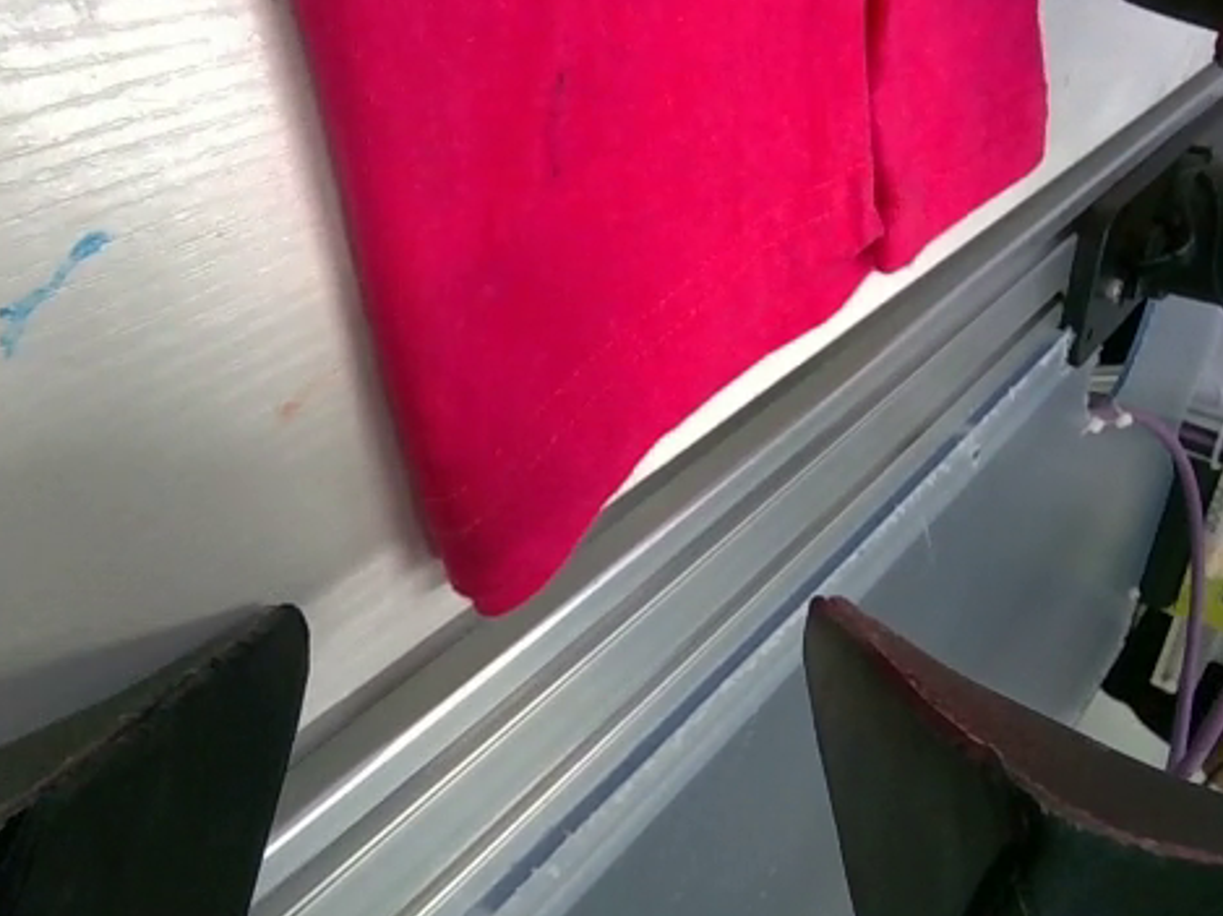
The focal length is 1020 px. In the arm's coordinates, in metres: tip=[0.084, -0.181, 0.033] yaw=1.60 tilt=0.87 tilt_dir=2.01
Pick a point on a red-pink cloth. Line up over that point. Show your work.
Red-pink cloth: pixel (582, 22)
Spot straight below the gripper: (460, 547)
Offset right in the image ≈ 0.035 m
Offset up in the image ≈ 0.074 m
Image right, in the arm's axes = (cos(yaw), sin(yaw)) = (cos(1.60), sin(1.60)) = (-0.029, 1.000)
Image up, in the arm's axes = (-sin(yaw), cos(yaw)) = (-1.000, -0.029)
Move = offset right · image right + offset up · image up = 0.035 · (-0.029, 1.000) + 0.074 · (-1.000, -0.029) = (-0.075, 0.033) m
Goal = tip + move = (0.084, -0.181) + (-0.075, 0.033) = (0.009, -0.148) m
Distance to move = √((-0.075)² + 0.033²) = 0.082 m
Lined up already (within 0.02 m)? 0.082 ≥ 0.02, so no
